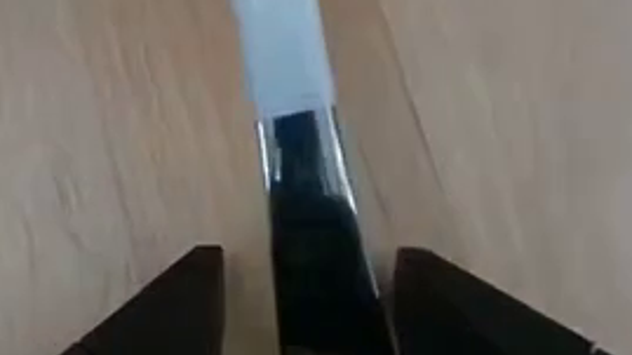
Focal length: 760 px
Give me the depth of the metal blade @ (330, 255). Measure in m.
0.106m, roughly.
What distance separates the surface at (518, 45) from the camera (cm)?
The depth is 11.9cm.
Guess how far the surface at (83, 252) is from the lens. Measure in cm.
Looks like 10.3cm.
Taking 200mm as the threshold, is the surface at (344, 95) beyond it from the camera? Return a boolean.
False
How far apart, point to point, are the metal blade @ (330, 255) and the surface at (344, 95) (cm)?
Estimated: 2.4cm.
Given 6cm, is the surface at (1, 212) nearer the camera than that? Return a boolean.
False
